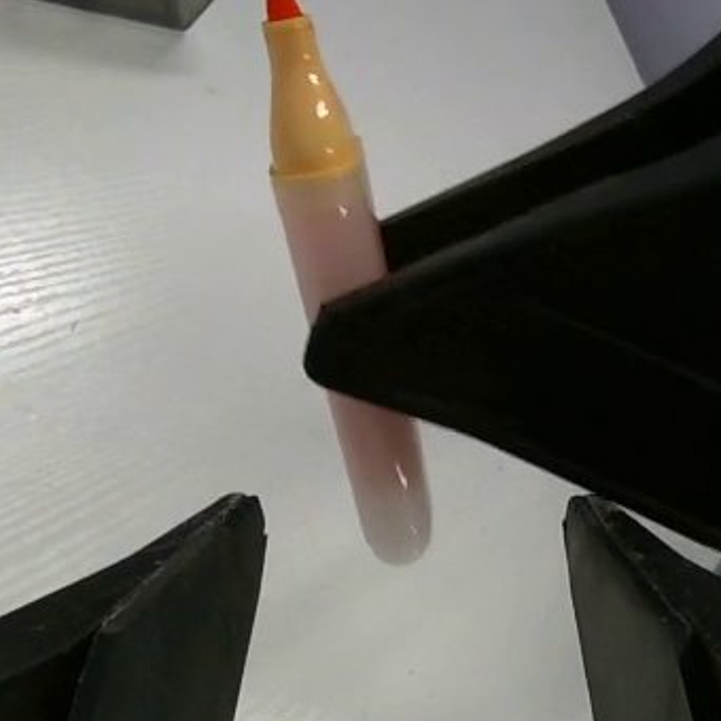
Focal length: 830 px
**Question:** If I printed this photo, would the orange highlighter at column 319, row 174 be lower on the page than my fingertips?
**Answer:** No.

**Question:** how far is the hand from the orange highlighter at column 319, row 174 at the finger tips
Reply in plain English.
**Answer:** Something like 6.1 centimetres.

